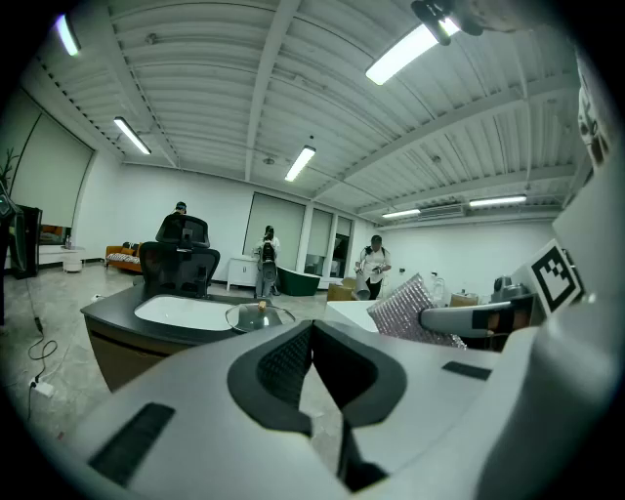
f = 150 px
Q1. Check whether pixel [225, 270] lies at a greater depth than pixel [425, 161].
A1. Yes

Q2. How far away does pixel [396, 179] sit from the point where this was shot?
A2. 2.70m.

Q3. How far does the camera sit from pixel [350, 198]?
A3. I'd say 4.17m.

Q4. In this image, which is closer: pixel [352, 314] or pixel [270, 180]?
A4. I'd say pixel [352, 314].

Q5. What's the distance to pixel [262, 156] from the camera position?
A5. About 2.67m from the camera.

